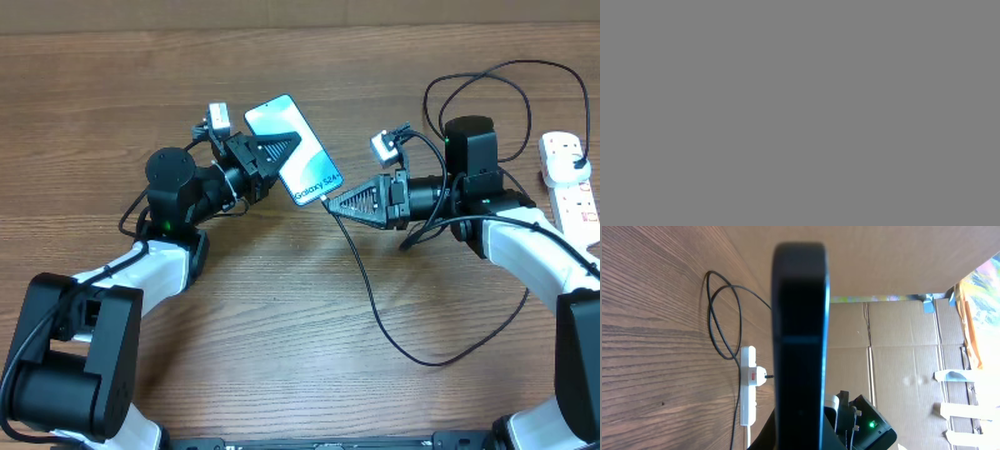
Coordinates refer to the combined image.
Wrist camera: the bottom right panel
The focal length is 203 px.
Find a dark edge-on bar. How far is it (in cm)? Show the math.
Pixel: (801, 332)
Opposite edges: (773, 346), (827, 346)
Size in the image = 827 - 773 = 54 px
Actual size ≈ 1.4 cm
Depth = focal length * actual size / size in the image = 203 * 1.4 / 54 = 5.3 cm
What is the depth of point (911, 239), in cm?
53.2
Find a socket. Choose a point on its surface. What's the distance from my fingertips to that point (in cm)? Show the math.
Where the fingertips would meet: at (799, 409), depth ≈ 9.5 cm
Socket: at (748, 389), depth ≈ 52.2 cm
Ahead = object depth - fingertip depth = 52.2 - 9.5 = 42.7 cm
Right of the fingertips ≈ -13.6 cm
Down from the fingertips ≈ 9.8 cm
Distance = sqrt(ahead^2 + right^2 + down^2) = sqrt(42.7^2 + (-13.6)^2 + 9.8^2) = 45.9 cm
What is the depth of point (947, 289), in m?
0.84
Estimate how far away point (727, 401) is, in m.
0.45
